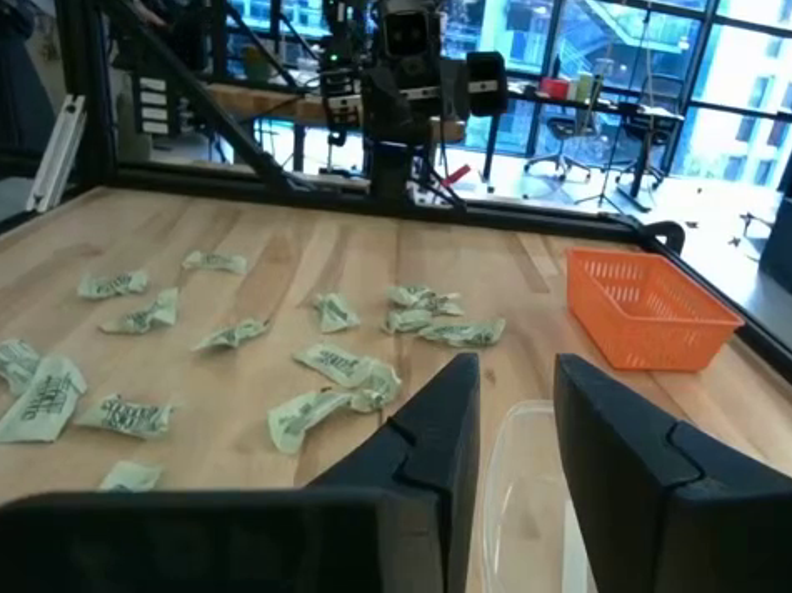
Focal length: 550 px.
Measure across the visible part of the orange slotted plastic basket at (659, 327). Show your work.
True size ≈ 14.8 cm
Edge pixels: (569, 307), (734, 313)
Size in the image = √((734 − 569)² + (313 − 307)²) = 165 px
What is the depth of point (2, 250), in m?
0.479
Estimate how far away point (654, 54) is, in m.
4.078
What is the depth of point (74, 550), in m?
0.036
